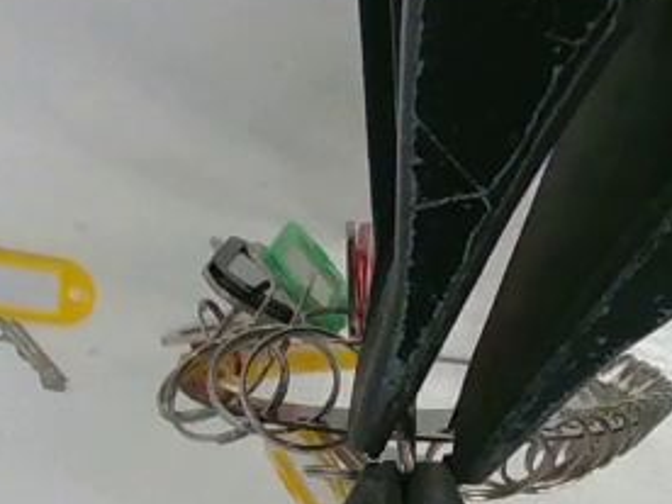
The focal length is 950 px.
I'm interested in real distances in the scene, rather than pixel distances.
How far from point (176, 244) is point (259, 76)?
2.40 inches

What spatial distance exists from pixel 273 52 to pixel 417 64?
0.737 feet

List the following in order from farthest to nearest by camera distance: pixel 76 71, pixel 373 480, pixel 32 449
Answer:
pixel 32 449
pixel 76 71
pixel 373 480

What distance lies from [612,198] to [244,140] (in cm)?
21.8

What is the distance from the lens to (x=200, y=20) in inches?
11.99

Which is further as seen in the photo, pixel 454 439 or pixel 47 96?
pixel 47 96

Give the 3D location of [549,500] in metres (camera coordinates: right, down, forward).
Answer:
(0.075, 0.088, 0.324)

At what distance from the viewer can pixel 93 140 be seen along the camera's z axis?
1.036 ft

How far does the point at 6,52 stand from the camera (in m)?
0.313

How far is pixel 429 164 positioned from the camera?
9.4 cm

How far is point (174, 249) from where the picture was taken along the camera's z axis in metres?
0.320

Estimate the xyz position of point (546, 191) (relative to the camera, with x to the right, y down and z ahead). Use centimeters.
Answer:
(2.9, -0.8, 13.0)

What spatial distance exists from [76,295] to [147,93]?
0.071 metres

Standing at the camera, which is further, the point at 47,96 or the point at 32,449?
the point at 32,449

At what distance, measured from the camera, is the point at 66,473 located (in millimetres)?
341

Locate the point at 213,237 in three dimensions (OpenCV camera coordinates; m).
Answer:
(-0.040, -0.004, 0.318)

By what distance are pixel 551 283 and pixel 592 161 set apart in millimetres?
15

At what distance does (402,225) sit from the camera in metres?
0.103

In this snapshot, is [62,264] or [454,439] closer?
[454,439]

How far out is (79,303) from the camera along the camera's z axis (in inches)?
12.86

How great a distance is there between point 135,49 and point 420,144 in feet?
0.763

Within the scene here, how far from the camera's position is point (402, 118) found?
0.091 m

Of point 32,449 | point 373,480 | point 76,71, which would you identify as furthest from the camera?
point 32,449
